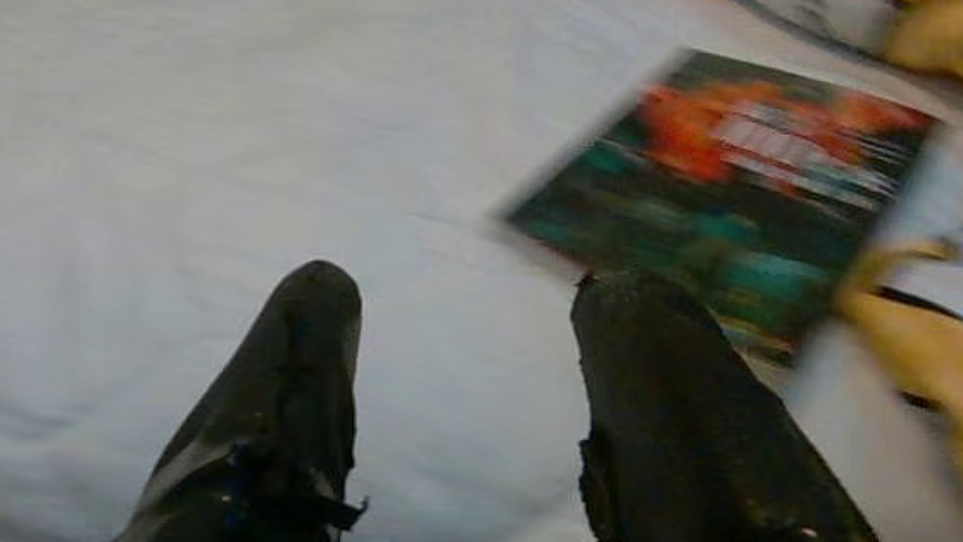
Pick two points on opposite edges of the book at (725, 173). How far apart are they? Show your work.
Real size ~ 13.9 cm
Opposite edges: (620, 117), (860, 246)
Size in pixels = sqrt((860 - 620)**2 + (246 - 117)**2) = 272 px
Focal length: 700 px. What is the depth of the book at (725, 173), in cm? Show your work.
Depth = focal length * real size / size in pixels = 700 * 13.9 / 272 = 35.8 cm
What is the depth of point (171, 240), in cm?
36.2
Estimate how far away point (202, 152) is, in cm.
40.9
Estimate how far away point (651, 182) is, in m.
0.36
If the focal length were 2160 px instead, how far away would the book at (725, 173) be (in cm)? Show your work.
Depth = focal length * real size / size in pixels = 2160 * 13.9 / 272 = 110.4 cm
